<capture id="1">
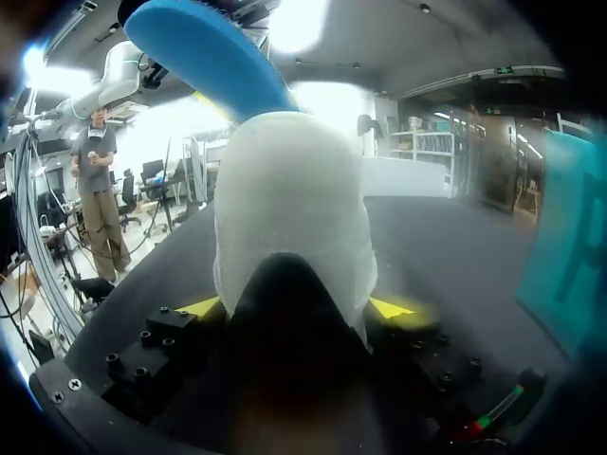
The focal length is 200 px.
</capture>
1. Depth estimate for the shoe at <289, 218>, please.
7.6 cm
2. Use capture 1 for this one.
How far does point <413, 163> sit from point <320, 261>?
50.8 cm
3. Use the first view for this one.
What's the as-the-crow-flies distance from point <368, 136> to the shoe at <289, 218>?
515.1 cm
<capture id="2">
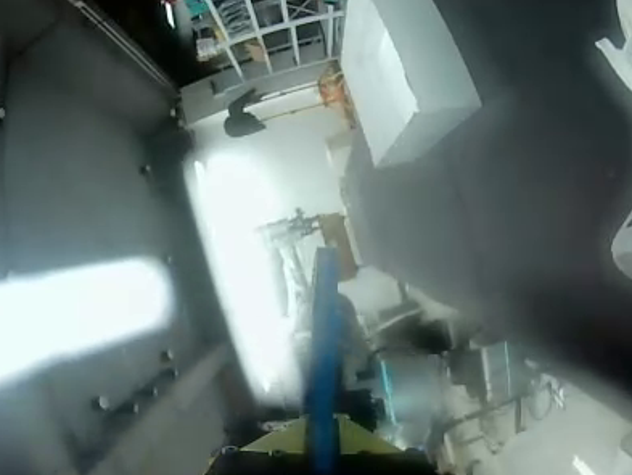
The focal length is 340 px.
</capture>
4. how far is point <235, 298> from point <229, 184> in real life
160.5 cm
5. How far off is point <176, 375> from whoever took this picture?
344.4 cm
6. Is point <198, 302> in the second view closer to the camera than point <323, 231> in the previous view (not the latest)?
no
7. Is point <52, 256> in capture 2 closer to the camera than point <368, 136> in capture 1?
yes
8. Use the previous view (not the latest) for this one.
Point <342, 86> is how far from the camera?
379.4 cm
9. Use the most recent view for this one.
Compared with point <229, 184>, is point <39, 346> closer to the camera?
yes
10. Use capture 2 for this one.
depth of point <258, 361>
438.8 cm
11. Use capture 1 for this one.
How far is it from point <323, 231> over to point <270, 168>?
3.2 cm
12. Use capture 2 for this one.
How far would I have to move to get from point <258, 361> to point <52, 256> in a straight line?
305.2 cm
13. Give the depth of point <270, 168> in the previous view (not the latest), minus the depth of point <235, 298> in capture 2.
-442.7 cm
